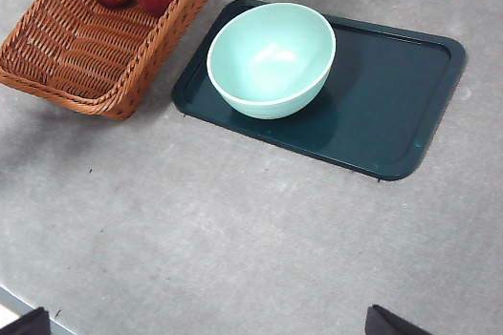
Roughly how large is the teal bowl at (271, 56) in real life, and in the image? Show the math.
Actual size ≈ 12.4 cm
Edges: (228, 103), (317, 13)
Size in pixels = √((317 - 228)² + (103 - 13)²) = 127 px
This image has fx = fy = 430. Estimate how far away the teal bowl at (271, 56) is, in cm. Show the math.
Distance from the camera = focal length × actual size / size in pixels = 430 × 12.4 / 127 = 42.0 cm
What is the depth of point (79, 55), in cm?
55.3
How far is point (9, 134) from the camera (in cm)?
53.8
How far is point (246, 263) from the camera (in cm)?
39.6
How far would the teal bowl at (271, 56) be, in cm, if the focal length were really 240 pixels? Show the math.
Distance from the camera = focal length × actual size / size in pixels = 240 × 12.4 / 127 = 23.4 cm
